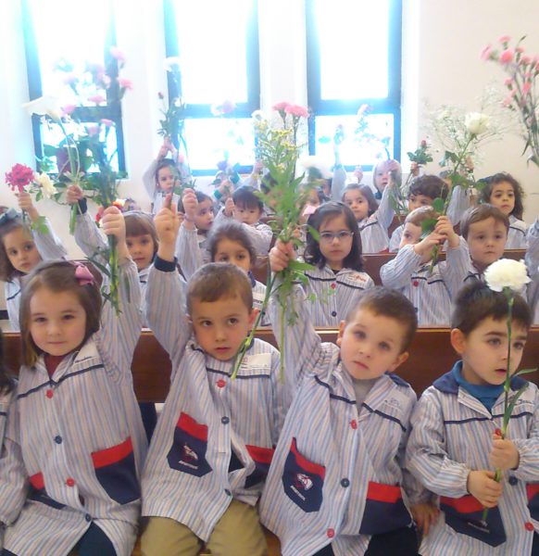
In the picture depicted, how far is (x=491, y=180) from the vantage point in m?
4.23

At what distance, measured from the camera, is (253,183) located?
496 cm

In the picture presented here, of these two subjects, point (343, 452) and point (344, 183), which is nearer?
point (343, 452)

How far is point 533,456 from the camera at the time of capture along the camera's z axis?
1542mm

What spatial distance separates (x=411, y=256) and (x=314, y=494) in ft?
4.76

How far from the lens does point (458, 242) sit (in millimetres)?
2615

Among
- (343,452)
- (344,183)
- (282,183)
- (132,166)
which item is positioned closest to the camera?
(282,183)

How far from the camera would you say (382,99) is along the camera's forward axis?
7.20 metres

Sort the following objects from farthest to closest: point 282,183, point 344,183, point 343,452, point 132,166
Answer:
point 132,166 > point 344,183 > point 343,452 > point 282,183

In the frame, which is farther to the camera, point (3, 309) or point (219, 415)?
point (3, 309)

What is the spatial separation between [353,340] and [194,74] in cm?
619

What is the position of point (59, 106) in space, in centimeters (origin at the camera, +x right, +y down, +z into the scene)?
(-67, -55, 166)

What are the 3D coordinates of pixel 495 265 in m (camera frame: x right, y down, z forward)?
(0.57, -0.03, 1.32)

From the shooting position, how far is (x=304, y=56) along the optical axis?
703 centimetres

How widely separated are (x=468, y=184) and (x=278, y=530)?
1941 millimetres

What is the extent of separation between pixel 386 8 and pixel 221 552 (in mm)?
7104

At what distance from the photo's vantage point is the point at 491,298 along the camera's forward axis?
5.62 feet

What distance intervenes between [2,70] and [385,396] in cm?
661

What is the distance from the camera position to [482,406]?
5.49 feet

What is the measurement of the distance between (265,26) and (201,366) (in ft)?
19.8

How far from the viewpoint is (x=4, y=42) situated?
6309 mm

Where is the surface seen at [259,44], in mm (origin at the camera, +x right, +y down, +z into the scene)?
(-130, -3117, 6941)

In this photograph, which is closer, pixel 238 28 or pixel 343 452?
pixel 343 452
